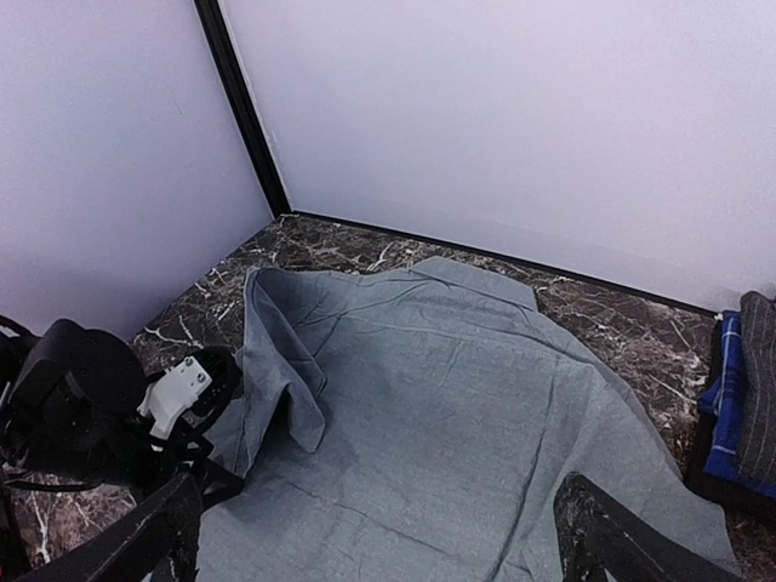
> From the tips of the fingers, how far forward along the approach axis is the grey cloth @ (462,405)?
24.2 cm
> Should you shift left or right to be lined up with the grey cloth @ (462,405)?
Right
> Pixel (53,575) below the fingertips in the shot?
Yes
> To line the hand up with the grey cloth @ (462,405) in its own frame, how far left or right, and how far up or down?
8.2 cm to the right and 18.0 cm down
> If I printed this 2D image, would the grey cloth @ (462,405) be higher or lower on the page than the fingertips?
Higher
